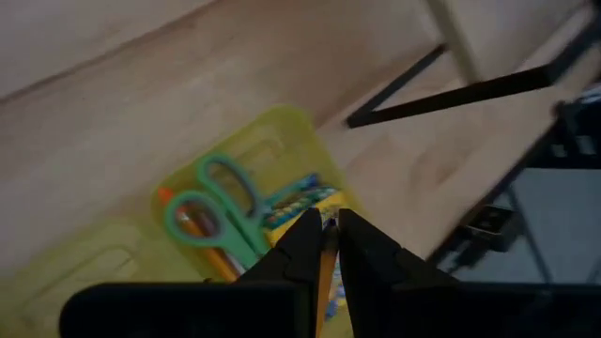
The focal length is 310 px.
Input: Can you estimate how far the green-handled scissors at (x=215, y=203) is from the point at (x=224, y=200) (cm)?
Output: 0.8
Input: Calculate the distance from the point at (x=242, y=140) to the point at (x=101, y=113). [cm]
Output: 10.6
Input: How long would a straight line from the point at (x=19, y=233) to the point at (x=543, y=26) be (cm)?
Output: 37.2
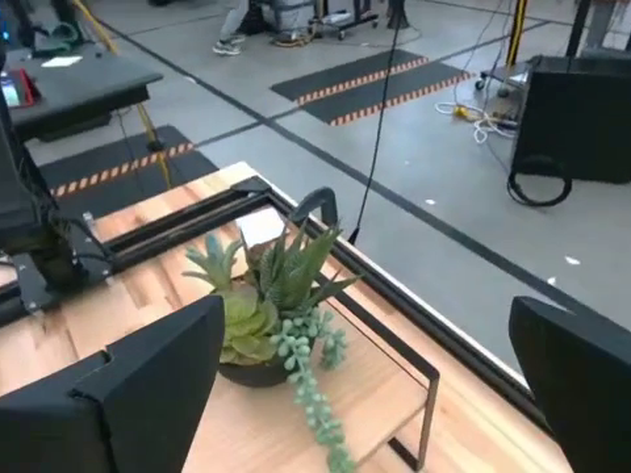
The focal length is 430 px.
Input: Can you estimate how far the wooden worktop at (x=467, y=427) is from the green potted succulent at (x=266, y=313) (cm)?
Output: 29.5
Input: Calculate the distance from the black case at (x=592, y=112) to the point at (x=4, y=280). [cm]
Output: 233.6
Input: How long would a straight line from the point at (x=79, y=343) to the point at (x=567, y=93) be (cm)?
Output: 220.2
